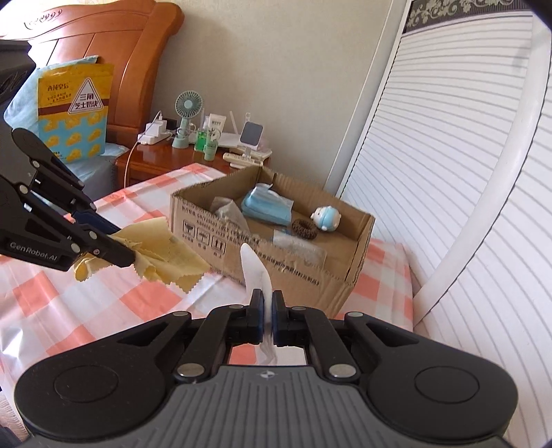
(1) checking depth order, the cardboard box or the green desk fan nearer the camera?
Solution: the cardboard box
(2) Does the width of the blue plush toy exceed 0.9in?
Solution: yes
